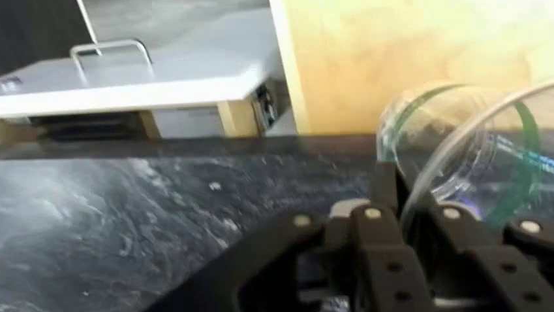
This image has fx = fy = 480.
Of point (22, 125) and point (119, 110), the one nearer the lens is point (119, 110).
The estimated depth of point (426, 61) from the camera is 17.0 inches.
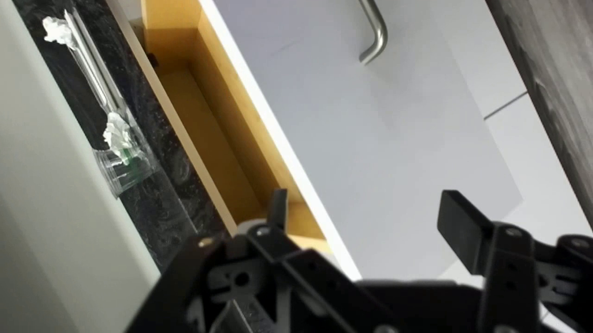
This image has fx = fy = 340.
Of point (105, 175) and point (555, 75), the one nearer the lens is point (105, 175).
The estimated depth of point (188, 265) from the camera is 3.9 inches.
